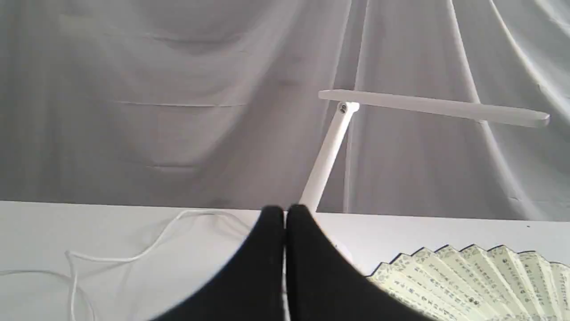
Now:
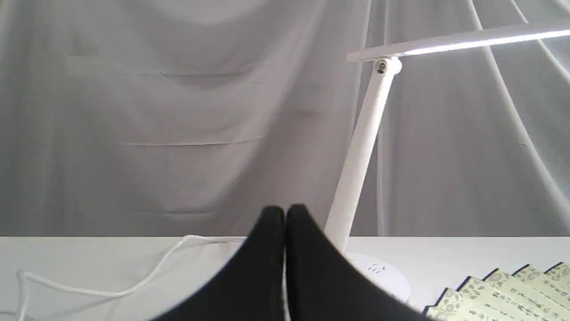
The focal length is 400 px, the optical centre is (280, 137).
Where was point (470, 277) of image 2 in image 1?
[401, 254]
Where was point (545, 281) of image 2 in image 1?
[456, 260]
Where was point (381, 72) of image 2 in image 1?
[343, 111]
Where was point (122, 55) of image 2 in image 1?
[114, 17]
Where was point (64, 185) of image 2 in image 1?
[59, 137]
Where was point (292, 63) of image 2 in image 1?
[278, 36]
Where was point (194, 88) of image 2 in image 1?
[184, 53]
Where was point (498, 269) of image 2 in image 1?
[423, 248]
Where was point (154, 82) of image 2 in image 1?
[145, 45]
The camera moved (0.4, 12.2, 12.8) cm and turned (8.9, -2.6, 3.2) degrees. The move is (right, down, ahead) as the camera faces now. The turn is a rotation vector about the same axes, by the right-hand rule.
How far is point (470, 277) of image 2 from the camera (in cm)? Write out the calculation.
Same point in image 1: (401, 254)
Lens distortion: small
Without the rotation = (401, 254) rotated by (-8.9, 2.6, -3.2) degrees = (438, 320)
Parallax in y = 320 − 277 = 43 px
Pixels from centre = 320 − 137 = 183 px
Depth = (focal length × move down − pixels from centre × move ahead) / parallax = (400 × 12.2 − 183 × 12.8) / 43 = (4880 − 2342.4) / 43 = 2537.6 / 43 = 59.0 cm
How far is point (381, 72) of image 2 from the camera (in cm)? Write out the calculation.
Same point in image 1: (343, 111)
Lens distortion: small
Without the rotation = (343, 111) rotated by (-8.9, 2.6, -3.2) degrees = (362, 169)
Parallax in y = 169 − 72 = 97 px
Pixels from centre = 169 − 137 = 32 px
Depth = (focal length × move down − pixels from centre × move ahead) / parallax = (400 × 12.2 − 32 × 12.8) / 97 = (4880 − 409.6) / 97 = 4470.4 / 97 = 46.1 cm
